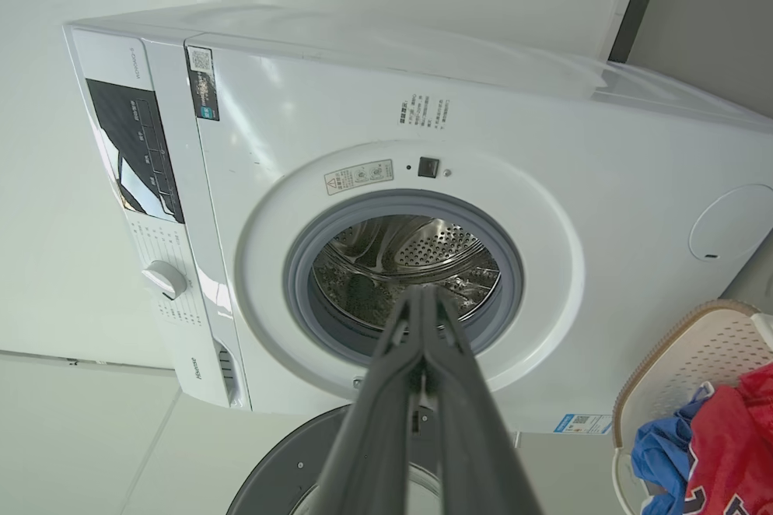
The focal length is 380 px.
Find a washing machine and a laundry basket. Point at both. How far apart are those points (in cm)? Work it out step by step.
Washing machine: pixel (353, 154), depth ≈ 42.5 cm
Laundry basket: pixel (729, 339), depth ≈ 47.4 cm
Difference in the image plane ≈ 51.5 cm
Depth difference = 47.4 - 42.5 = 4.9 cm
Straight-line distance = √(difference in the image plane² + depth difference²) = √(51.5² + 4.9²) = 51.7 cm
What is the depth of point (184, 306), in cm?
55.9
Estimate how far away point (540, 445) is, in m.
1.127
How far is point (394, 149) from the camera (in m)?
0.424
